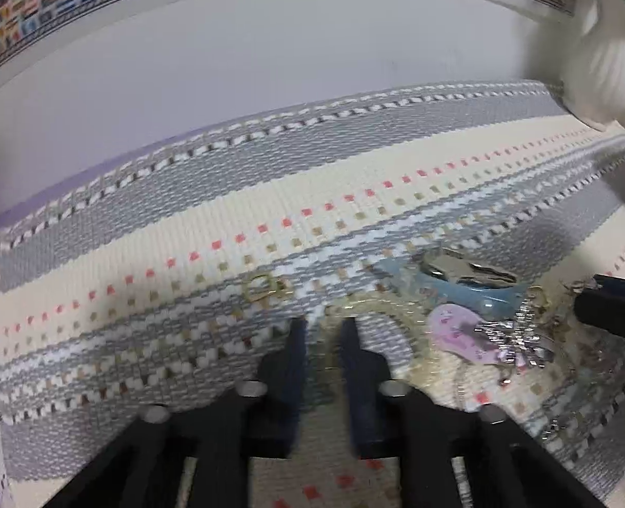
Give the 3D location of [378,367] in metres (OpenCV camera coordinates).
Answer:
(0.020, 0.035, 0.091)

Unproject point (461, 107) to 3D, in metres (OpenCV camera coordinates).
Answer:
(0.124, -0.122, 0.223)

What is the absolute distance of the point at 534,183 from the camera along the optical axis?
0.181m

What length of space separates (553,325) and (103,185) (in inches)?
10.73

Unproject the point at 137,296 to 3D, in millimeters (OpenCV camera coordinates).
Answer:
(-88, 22, 141)

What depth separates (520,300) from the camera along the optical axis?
0.129 meters

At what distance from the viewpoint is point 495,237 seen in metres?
0.155

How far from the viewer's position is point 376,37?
0.725 ft

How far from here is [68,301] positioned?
0.137 m

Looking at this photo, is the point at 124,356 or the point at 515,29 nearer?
the point at 124,356

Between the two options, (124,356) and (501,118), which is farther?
(501,118)

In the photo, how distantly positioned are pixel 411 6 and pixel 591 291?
0.257 metres

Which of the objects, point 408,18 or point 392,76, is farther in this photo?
point 392,76

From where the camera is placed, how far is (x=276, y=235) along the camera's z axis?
16.0 cm

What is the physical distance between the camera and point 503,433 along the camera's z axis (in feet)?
0.183

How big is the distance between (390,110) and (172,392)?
225 millimetres

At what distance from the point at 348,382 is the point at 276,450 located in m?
0.028

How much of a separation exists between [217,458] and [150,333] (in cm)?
9.2

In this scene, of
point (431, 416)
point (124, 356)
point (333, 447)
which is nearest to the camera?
point (431, 416)

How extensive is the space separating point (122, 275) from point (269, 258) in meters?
0.081

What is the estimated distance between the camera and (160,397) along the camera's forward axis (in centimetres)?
11.4

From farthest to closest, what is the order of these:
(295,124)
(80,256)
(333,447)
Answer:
(295,124)
(80,256)
(333,447)

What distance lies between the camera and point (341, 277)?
14.6cm
